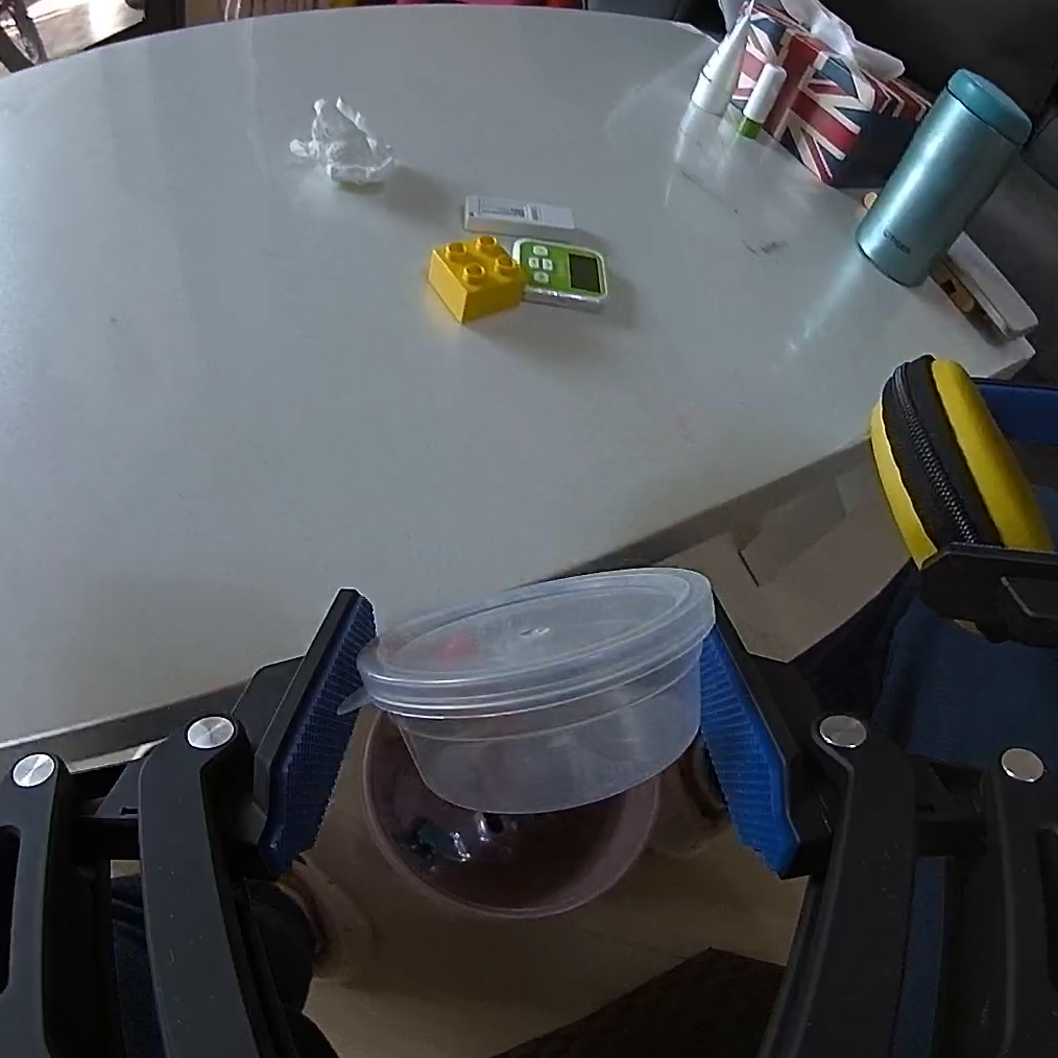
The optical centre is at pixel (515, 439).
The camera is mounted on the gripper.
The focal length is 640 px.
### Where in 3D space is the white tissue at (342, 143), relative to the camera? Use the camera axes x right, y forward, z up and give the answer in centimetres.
(-9.6, 29.6, 15.8)

